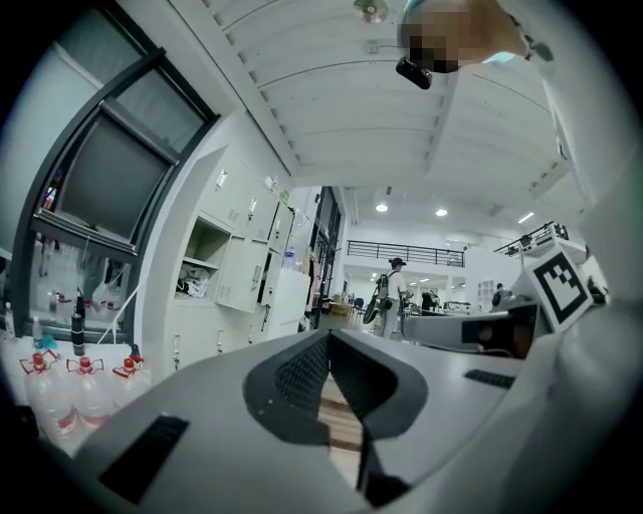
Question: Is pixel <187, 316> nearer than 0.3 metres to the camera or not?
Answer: No.

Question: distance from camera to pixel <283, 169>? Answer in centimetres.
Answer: 191.6 centimetres.

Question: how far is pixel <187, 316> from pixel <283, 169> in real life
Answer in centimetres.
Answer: 202.9 centimetres.

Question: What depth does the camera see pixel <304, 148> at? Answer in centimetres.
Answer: 177.8 centimetres.

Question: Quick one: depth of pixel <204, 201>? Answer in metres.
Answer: 0.621 metres.

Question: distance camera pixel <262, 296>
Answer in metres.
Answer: 1.046 metres.

